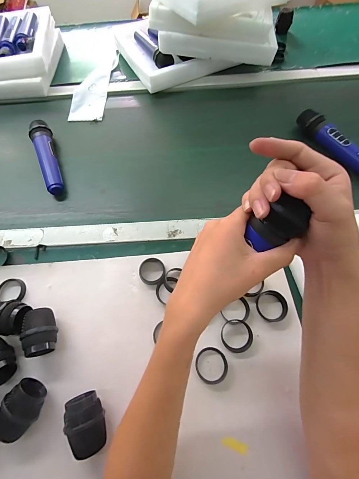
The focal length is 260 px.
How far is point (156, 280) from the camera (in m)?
0.42
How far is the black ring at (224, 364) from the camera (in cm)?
35.6
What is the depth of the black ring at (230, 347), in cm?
37.0
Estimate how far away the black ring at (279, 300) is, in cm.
39.0
